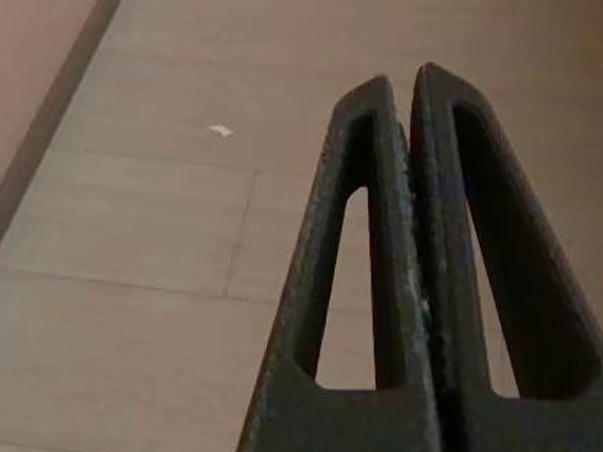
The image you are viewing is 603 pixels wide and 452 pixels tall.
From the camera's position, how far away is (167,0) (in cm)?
130.3

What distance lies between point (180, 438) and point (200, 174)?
1.081 ft

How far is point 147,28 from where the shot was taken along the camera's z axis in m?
1.26

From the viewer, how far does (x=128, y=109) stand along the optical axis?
1.17m

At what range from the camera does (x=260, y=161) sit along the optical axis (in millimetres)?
1111

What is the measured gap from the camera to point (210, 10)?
1291 mm

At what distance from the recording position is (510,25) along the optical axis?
128.6 cm

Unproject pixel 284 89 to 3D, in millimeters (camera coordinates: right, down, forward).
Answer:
(-19, -176, 1194)

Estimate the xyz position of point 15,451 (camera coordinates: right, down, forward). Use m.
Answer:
(-0.259, 0.203, 0.881)

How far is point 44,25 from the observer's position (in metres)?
1.07

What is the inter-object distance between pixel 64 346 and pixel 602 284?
56.4 centimetres

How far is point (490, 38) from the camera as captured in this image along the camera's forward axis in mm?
1267

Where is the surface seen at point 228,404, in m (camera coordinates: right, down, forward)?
(-0.067, 0.167, 0.905)

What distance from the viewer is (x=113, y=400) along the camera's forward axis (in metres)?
0.91
